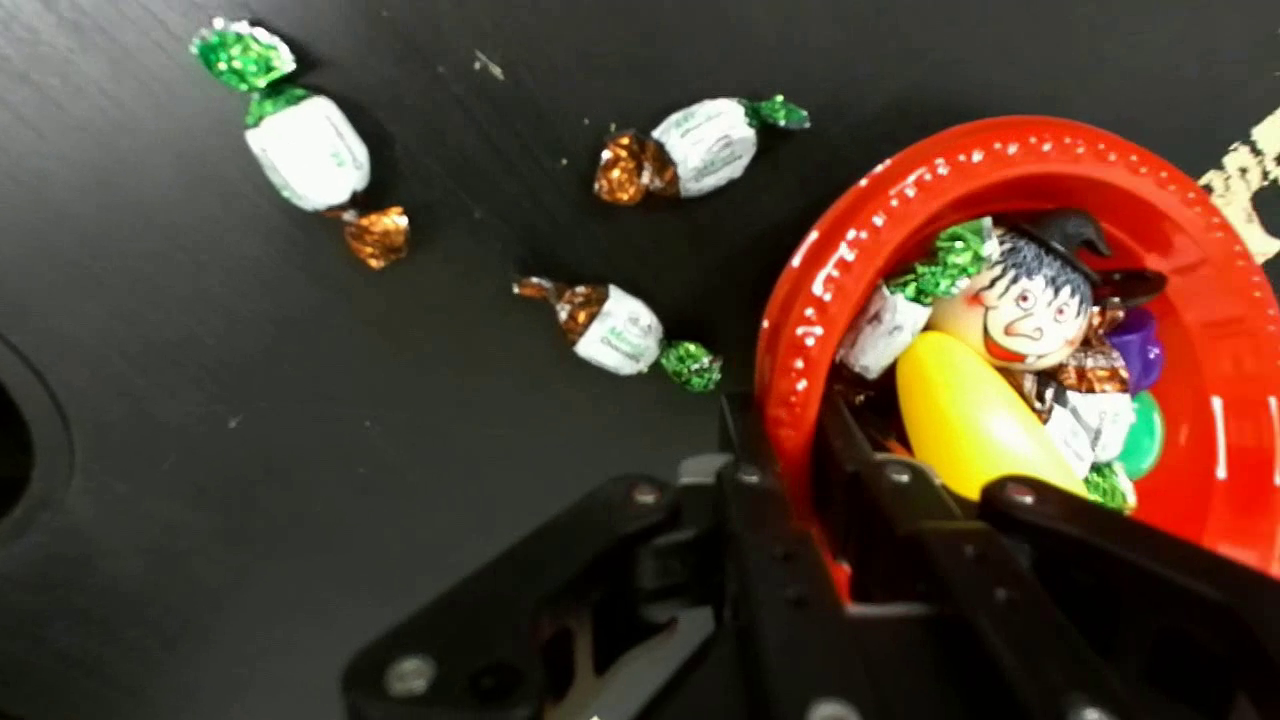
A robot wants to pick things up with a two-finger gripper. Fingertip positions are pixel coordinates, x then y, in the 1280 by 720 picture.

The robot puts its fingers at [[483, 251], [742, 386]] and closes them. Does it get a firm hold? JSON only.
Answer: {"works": true}

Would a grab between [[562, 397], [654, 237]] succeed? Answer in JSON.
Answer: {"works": true}

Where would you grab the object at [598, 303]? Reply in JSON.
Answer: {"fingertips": [[583, 387], [662, 264]]}

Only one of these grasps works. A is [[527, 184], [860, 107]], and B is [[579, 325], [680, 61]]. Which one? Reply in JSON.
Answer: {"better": "A", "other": "blocked"}

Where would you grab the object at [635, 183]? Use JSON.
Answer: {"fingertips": [[689, 53], [705, 226]]}

